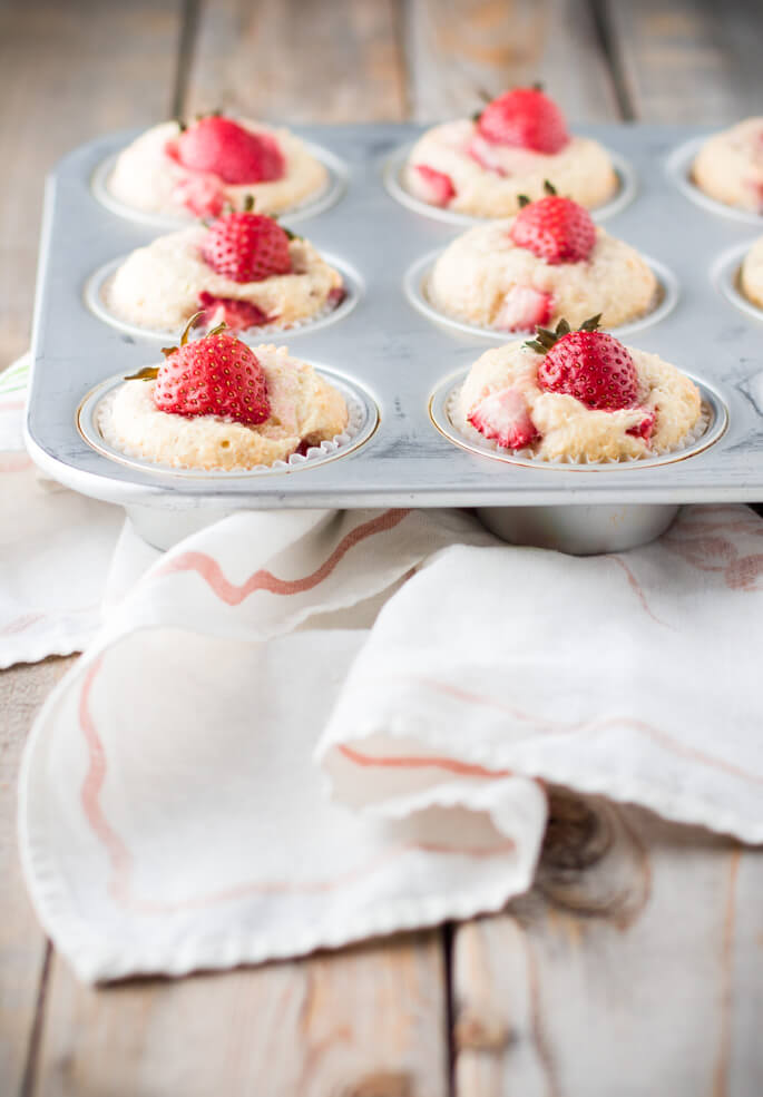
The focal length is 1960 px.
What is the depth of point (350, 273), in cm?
58.6
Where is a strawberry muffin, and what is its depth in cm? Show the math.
Pixel: (577, 400)
Edges: (459, 393), (700, 407)
Size in the image = √((700 - 459)² + (407 - 393)²) = 241 px
Real size ≈ 6.1 cm
Distance from the camera = focal length × real size / size in the image = 1960 × 6.1 / 241 = 49.6 cm
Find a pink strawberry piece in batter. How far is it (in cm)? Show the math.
Pixel: (231, 312)
Edges: (198, 305), (272, 321)
Size in the image = √((272 - 198)² + (321 - 305)²) = 76 px
Real size ≈ 2.1 cm
Distance from the camera = focal length × real size / size in the image = 1960 × 2.1 / 76 = 54.2 cm
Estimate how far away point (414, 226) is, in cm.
61.6
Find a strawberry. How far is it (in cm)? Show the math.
Pixel: (211, 379)
Edges: (140, 370), (266, 391)
Size in the image = √((266 - 140)² + (391 - 370)²) = 128 px
Real size ≈ 3.2 cm
Distance from the camera = focal length × real size / size in the image = 1960 × 3.2 / 128 = 49.0 cm
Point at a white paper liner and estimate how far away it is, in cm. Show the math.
Pixel: (255, 469)
Edges: (106, 444), (355, 438)
Size in the image = √((355 - 106)² + (444 - 438)²) = 249 px
Real size ≈ 6.4 cm
Distance from the camera = focal length × real size / size in the image = 1960 × 6.4 / 249 = 50.4 cm
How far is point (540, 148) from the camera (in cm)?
63.5
